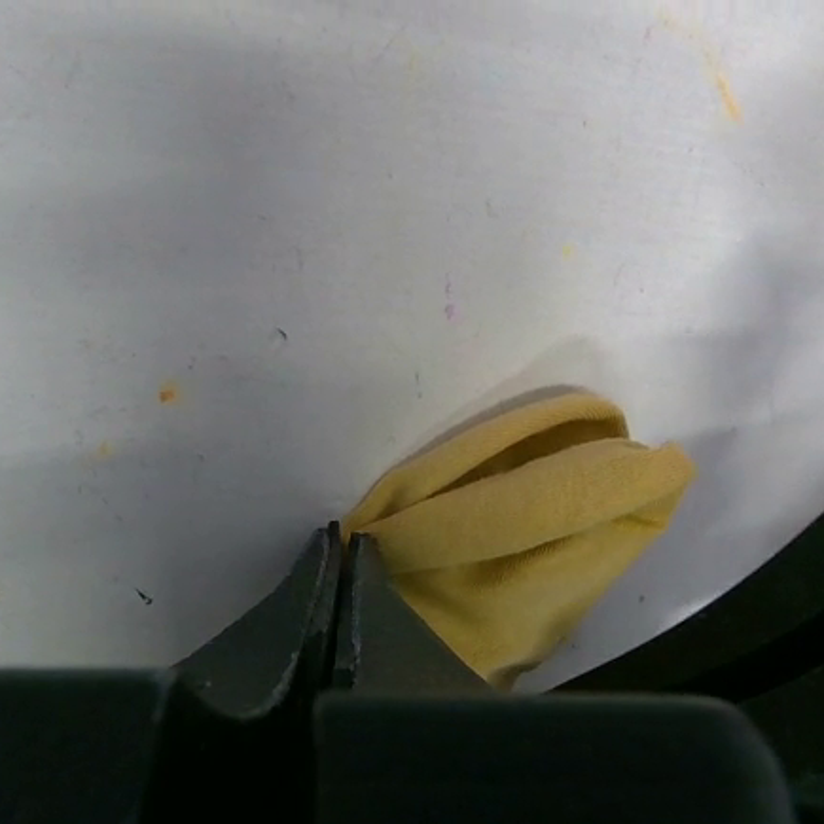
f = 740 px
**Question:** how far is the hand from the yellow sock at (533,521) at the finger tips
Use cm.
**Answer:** I'd put it at 3.7cm.

